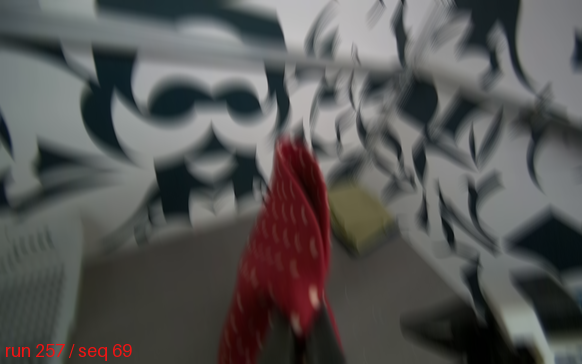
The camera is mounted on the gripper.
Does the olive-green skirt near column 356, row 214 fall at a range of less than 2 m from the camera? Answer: Yes
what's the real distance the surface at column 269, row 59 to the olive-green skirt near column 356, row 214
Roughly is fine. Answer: It comes to 0.46 m.
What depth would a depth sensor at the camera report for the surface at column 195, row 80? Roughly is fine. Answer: The camera is 0.37 m from the surface at column 195, row 80.
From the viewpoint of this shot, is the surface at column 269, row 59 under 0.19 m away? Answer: No
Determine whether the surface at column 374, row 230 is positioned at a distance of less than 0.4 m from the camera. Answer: No
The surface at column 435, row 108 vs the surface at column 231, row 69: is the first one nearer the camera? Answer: No
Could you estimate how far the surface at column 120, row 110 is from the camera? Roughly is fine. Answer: Approximately 0.34 m.
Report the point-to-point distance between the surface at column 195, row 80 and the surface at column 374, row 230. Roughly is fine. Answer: Best guess: 0.58 m.
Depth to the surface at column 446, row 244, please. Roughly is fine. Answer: Somewhere near 0.67 m.
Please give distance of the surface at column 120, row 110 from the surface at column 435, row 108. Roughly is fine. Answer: About 0.78 m.
